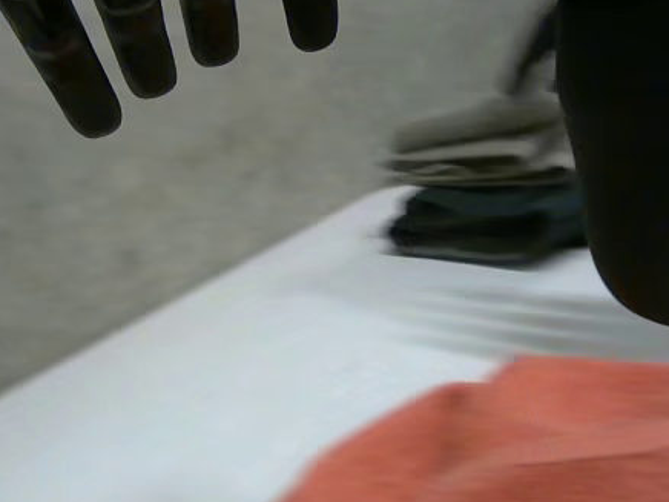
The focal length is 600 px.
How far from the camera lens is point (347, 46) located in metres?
0.92

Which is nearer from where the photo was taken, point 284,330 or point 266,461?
point 266,461

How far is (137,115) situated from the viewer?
2.290 feet

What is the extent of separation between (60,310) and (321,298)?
0.951ft

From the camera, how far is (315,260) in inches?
28.70

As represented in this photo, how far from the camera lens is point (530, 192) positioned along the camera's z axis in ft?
1.76

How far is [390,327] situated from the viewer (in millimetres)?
499

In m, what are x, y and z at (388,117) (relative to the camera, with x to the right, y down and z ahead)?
(0.090, -0.221, 0.999)

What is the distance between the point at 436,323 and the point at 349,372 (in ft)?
0.28

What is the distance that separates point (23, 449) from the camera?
18.82 inches

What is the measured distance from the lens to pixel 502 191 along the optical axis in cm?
56.0

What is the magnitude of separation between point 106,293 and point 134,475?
1.070 ft

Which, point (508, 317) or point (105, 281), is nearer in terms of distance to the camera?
point (508, 317)

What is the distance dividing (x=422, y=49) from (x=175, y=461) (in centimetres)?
85.3

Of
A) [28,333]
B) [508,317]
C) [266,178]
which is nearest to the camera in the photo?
[508,317]

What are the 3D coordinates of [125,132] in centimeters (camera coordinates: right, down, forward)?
(-24.3, -13.7, 68.9)

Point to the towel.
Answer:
(550, 485)

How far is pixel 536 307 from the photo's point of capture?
0.47 m
